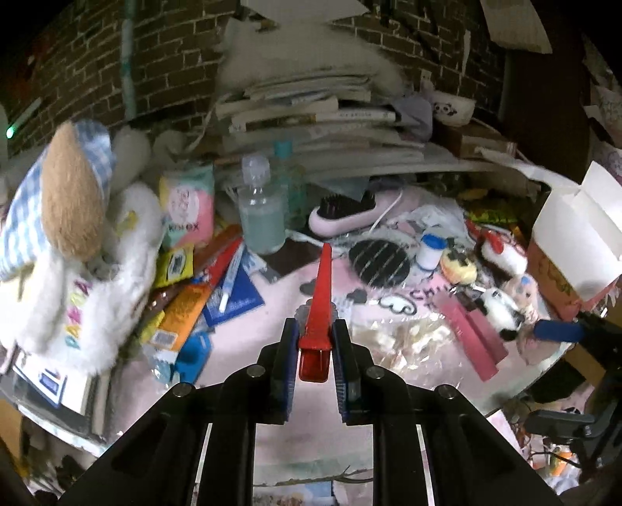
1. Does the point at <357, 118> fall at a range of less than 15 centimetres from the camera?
no
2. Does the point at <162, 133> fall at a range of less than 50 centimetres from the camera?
yes
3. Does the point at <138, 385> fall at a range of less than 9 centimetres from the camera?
no
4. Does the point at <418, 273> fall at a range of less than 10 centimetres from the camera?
no
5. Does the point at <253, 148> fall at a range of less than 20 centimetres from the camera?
no
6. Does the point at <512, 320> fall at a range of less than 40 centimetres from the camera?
yes
